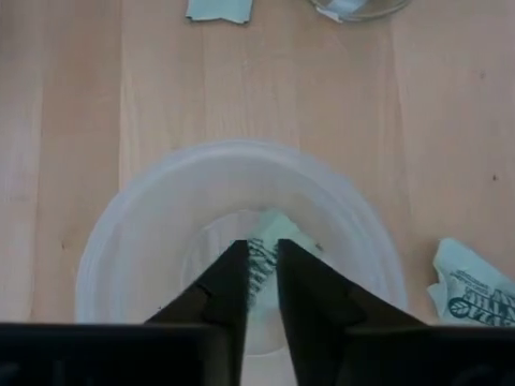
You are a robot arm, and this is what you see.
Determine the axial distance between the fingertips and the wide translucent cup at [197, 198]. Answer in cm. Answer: 3.2 centimeters.
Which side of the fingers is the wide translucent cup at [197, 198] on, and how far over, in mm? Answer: Left by 24 millimeters.
